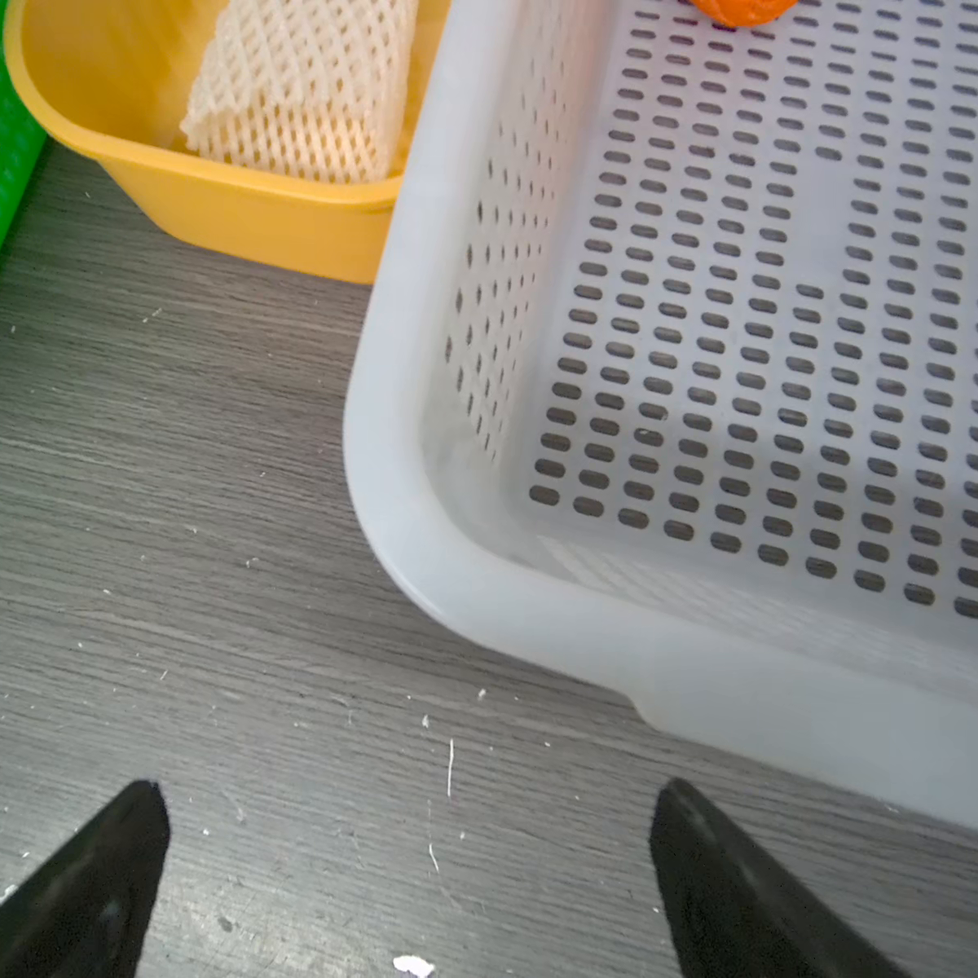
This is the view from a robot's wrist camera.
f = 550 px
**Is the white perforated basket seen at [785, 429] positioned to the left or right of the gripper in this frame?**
right

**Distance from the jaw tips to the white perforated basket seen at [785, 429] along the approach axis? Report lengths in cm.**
around 12.5 centimetres

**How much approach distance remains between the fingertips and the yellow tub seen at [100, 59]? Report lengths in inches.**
around 7.2 inches

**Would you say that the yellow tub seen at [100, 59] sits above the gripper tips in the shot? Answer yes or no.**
yes

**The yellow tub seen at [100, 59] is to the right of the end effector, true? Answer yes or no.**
no

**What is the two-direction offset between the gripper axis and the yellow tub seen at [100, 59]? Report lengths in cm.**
left: 11.8 centimetres / up: 13.2 centimetres

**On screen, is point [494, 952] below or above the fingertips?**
below

